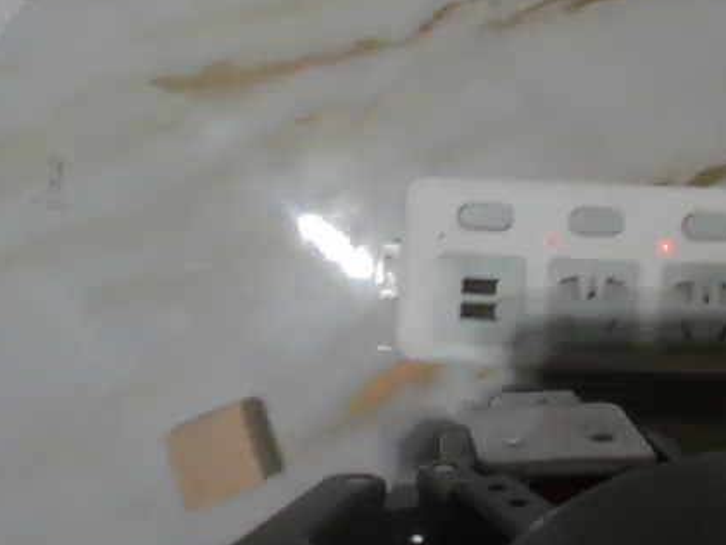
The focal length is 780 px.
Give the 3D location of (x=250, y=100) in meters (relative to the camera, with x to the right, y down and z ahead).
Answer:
(-0.047, -0.072, 0.329)

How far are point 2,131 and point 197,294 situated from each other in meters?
0.106

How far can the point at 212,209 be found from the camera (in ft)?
1.077

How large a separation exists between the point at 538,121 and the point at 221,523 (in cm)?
21.0

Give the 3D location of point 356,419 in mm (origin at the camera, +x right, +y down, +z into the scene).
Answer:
(-3, 61, 321)

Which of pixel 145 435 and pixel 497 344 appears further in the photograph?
pixel 145 435

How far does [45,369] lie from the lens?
331 mm

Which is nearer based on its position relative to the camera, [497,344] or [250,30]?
[497,344]

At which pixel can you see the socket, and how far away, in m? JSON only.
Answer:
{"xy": [682, 283], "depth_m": 0.283}

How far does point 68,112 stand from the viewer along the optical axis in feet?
1.097

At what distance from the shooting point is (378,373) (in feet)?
1.053

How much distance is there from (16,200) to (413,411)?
0.186 meters

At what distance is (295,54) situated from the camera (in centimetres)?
32.8

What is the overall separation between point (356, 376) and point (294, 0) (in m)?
0.159

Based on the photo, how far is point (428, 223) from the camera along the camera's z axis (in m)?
0.290

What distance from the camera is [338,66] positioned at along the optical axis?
1.073ft

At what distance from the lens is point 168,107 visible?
0.331 m
